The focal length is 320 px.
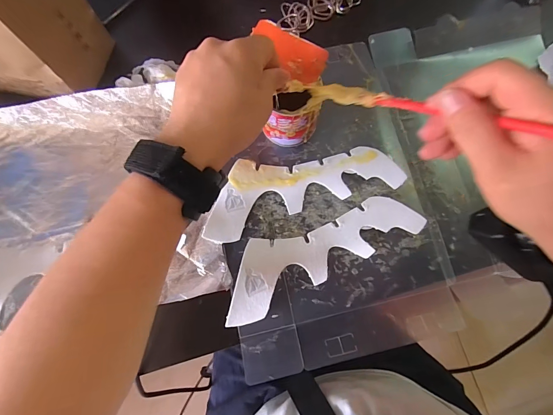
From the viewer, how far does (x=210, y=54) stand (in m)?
0.216

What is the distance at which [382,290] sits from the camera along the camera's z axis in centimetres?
32.6

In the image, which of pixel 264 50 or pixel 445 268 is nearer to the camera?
pixel 264 50

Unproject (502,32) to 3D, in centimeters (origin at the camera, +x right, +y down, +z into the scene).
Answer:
(28.2, -21.9, 38.4)

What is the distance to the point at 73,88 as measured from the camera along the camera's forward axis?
36.2 cm

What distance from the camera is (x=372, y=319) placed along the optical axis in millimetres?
317

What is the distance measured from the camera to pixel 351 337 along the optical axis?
30.8cm

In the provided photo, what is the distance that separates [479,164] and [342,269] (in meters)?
0.185

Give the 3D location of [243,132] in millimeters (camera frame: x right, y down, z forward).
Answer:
(-22, -52, 223)

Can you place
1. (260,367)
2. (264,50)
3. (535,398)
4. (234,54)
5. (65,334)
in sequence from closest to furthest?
(65,334), (234,54), (264,50), (260,367), (535,398)

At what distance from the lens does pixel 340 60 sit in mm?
398

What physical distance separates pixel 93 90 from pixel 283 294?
0.308m

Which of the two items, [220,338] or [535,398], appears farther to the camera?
[535,398]

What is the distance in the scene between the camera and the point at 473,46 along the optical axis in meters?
0.390

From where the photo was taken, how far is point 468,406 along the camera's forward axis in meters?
0.389

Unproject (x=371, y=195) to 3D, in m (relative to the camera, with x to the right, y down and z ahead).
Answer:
(0.107, -0.014, 0.352)

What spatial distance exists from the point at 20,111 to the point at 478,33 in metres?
0.545

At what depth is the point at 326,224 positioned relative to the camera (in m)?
0.343

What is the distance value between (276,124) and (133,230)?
0.187 m

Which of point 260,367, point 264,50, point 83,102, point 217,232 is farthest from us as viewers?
point 83,102

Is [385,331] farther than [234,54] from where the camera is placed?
Yes

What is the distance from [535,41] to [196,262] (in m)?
0.483

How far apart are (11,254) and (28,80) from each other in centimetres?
17.8
